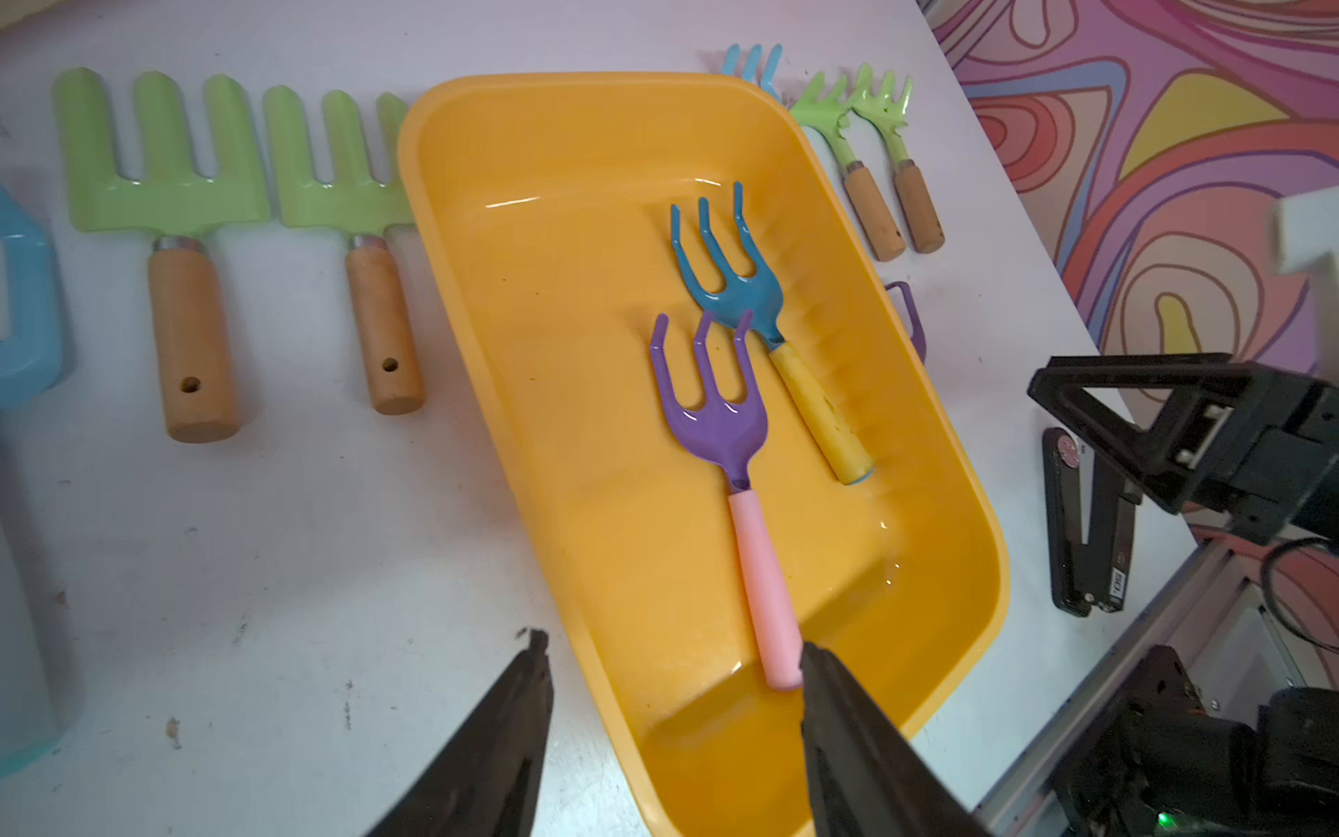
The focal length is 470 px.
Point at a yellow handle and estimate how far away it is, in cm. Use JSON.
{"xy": [844, 451], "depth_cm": 31.5}
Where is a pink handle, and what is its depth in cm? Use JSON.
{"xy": [764, 582], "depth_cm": 26.9}
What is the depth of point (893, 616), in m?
0.290
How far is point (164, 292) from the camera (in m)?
0.195
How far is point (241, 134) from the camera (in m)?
0.239
